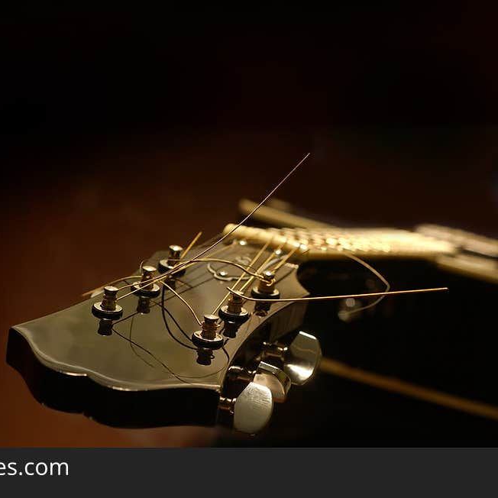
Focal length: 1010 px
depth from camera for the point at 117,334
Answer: 460 millimetres
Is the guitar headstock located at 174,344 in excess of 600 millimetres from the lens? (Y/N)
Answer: N
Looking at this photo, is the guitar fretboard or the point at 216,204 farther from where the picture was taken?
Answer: The point at 216,204
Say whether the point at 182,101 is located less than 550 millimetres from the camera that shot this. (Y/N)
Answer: N
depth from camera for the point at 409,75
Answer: 902 millimetres
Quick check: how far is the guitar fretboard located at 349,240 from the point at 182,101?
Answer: 219 millimetres
